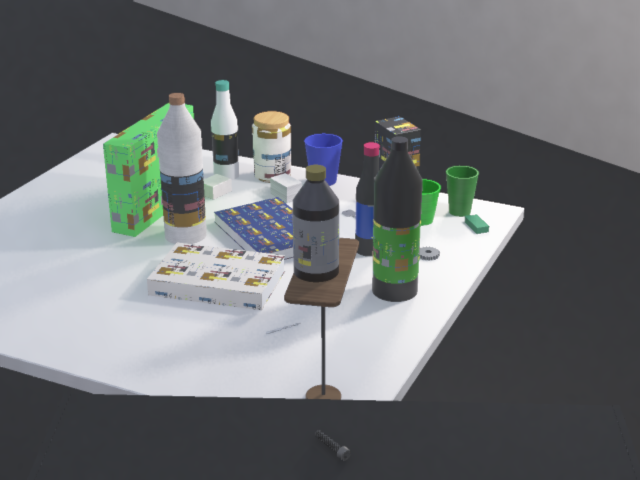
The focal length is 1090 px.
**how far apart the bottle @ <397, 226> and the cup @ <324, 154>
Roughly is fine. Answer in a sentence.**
The direct distance between the bottle @ <397, 226> and the cup @ <324, 154> works out to 2 ft.

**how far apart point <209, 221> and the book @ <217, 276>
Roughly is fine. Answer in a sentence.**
The direct distance between point <209, 221> and the book @ <217, 276> works out to 1 ft.

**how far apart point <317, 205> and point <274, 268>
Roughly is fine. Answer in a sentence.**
The direct distance between point <317, 205> and point <274, 268> works out to 2 ft.

